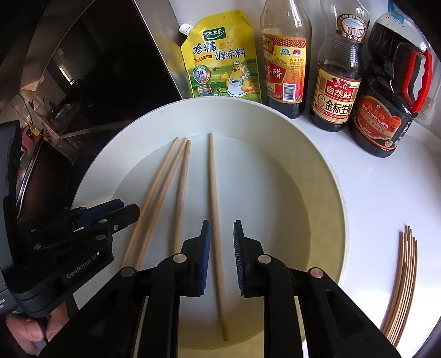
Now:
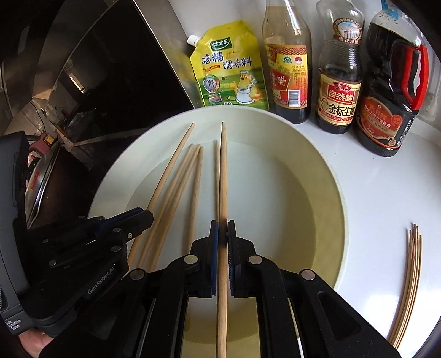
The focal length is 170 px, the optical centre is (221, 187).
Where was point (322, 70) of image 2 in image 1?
[321, 65]
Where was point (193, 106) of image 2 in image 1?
[181, 97]
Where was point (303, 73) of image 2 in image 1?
[300, 67]
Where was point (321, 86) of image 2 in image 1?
[318, 81]
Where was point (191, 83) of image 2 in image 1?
[181, 73]
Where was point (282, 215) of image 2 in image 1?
[274, 215]
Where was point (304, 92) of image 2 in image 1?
[300, 87]
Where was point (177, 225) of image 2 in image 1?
[162, 224]
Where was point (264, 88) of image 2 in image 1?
[257, 80]
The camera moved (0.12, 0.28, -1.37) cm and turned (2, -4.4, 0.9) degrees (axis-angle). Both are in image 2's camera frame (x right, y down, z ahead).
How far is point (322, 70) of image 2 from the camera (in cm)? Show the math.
In image 1: (321, 65)
Lens distortion: too large to triangulate
Estimated depth ~ 15.1 cm
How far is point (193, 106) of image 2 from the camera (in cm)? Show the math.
In image 1: (181, 97)
Lens distortion: too large to triangulate
Estimated depth ~ 28.0 cm
